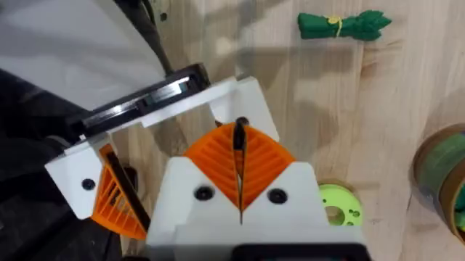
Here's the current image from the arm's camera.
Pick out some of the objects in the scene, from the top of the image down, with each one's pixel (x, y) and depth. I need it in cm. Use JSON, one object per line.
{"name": "green asparagus bundle", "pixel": [366, 26], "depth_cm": 30.7}
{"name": "brown round container", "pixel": [439, 164], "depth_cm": 30.9}
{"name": "lime green plastic disc", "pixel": [342, 207], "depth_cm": 37.2}

